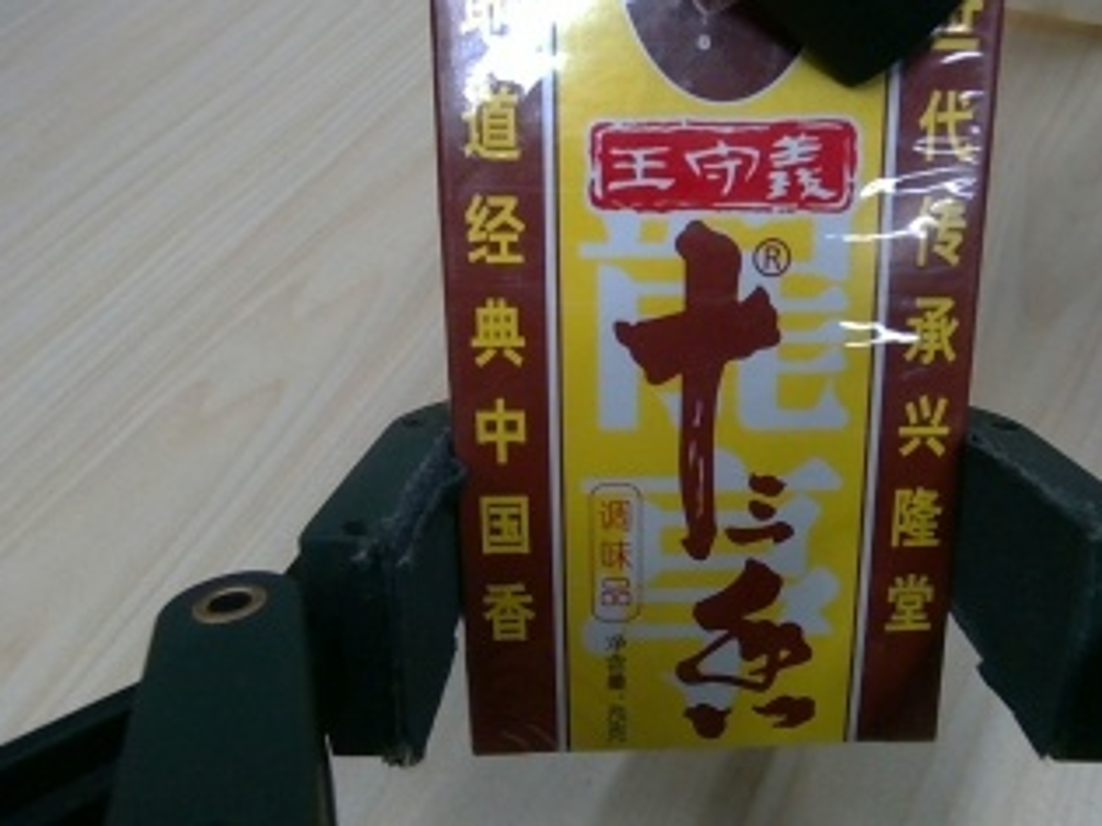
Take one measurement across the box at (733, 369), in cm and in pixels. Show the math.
True span ≈ 5.2 cm
Edges: (453, 369), (967, 369)
Span in pixels = 967 − 453 = 514 px
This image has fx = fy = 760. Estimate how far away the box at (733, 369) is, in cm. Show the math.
Depth = focal length × true span / span in pixels = 760 × 5.2 / 514 = 7.7 cm
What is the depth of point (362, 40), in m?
0.295
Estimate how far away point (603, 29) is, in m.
0.071
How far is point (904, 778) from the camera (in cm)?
13.3
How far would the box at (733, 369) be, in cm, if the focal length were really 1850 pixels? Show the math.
Depth = focal length × true span / span in pixels = 1850 × 5.2 / 514 = 18.7 cm
